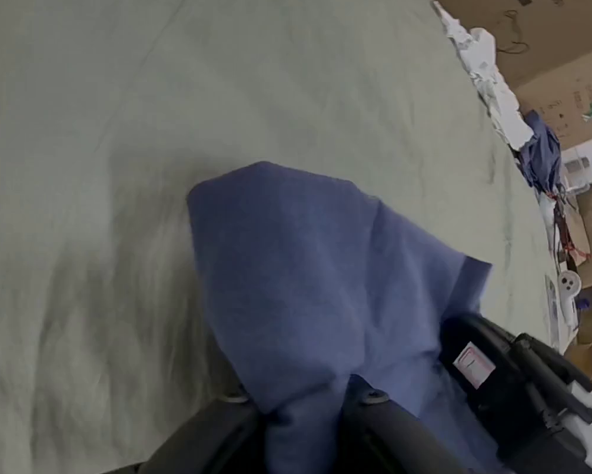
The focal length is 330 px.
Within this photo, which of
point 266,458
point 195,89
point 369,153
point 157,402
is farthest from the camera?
point 369,153

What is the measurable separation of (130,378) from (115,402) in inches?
0.43

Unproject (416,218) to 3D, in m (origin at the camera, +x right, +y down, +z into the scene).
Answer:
(0.094, -0.014, 0.249)

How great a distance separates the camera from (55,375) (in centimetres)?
8.8

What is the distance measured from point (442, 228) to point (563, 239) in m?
0.88

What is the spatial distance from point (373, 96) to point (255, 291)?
23.1cm

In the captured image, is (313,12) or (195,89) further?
(313,12)

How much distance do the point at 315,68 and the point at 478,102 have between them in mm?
470

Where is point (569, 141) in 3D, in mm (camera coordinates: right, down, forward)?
(905, -316, 828)

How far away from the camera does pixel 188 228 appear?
136 mm

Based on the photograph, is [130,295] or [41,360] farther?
[130,295]

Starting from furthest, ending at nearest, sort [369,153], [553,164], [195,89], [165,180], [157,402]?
1. [553,164]
2. [369,153]
3. [195,89]
4. [165,180]
5. [157,402]

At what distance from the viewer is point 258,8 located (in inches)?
8.15

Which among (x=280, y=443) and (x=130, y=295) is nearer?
(x=280, y=443)

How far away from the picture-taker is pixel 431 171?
0.29m

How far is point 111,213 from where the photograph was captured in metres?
0.12

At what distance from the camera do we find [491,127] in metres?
0.54

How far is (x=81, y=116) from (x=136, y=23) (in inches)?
2.72

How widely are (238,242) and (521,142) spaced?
0.74 m

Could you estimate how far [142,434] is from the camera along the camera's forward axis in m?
0.10

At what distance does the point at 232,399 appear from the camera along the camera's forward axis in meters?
0.09

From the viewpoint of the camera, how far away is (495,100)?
0.55 metres

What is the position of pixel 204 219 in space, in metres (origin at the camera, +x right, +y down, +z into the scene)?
(-0.031, -0.006, 0.110)
